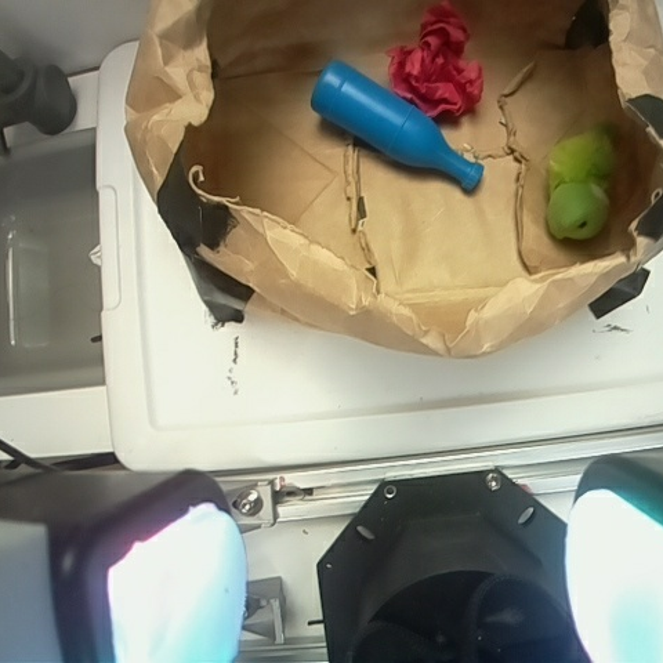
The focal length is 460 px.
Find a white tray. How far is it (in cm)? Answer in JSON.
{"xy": [384, 401], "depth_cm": 27.9}
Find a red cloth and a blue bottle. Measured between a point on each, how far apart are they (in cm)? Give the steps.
Red cloth: pixel (441, 68), depth ≈ 26.6 cm
Blue bottle: pixel (390, 125), depth ≈ 26.6 cm
Gap across the image ≈ 4.7 cm
Depth gap = 26.6 − 26.6 = 0.0 cm
Total distance = √(gap across the image² + depth gap²) = √(4.7² + 0.0²) = 4.7 cm
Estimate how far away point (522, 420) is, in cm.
27.5
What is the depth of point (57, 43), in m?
0.289
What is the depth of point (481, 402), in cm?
27.8
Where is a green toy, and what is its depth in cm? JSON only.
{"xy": [578, 194], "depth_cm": 25.5}
